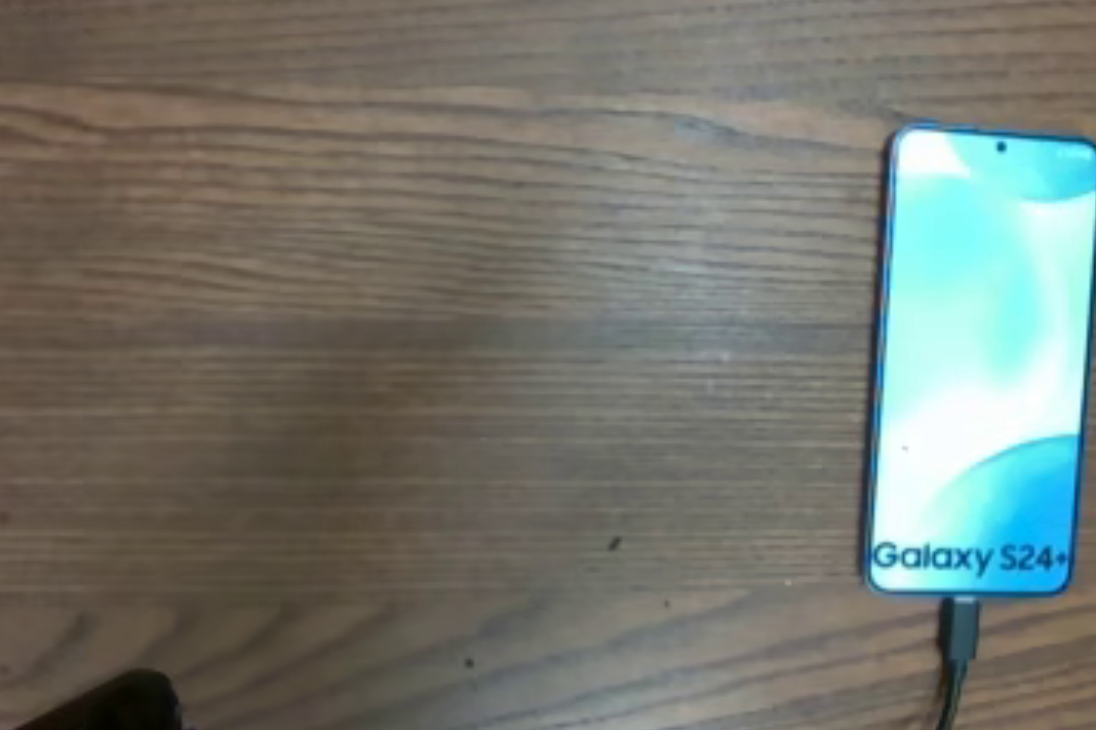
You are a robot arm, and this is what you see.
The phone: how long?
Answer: approximately 155 mm
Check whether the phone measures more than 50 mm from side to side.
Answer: yes
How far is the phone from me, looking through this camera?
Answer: approximately 334 mm
